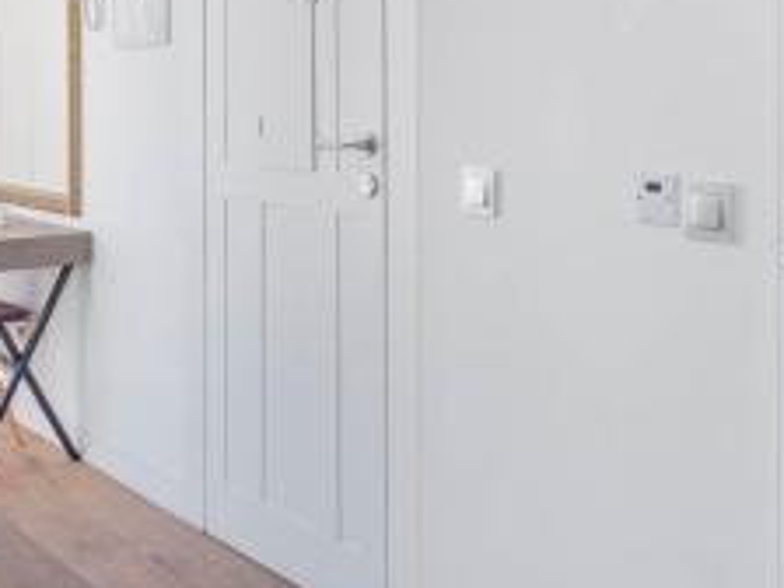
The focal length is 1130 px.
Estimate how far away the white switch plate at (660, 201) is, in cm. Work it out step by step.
Edges: (658, 176), (658, 227)
Actual size ≈ 8.5 cm
Size in pixels = 227 - 176 = 51 px
Depth = focal length · actual size / size in pixels = 1130 · 8.5 / 51 = 188.3 cm
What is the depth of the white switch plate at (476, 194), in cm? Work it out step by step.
Edges: (479, 165), (479, 218)
Actual size ≈ 10.3 cm
Size in pixels = 218 - 165 = 53 px
Depth = focal length · actual size / size in pixels = 1130 · 10.3 / 53 = 219.6 cm
